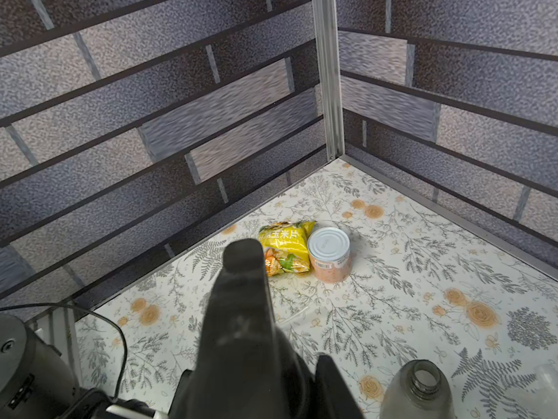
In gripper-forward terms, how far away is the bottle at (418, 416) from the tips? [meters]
Looks like 0.136 meters.
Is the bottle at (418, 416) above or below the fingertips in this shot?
In the shot, the bottle at (418, 416) is below the fingertips.
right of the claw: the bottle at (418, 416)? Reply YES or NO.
YES
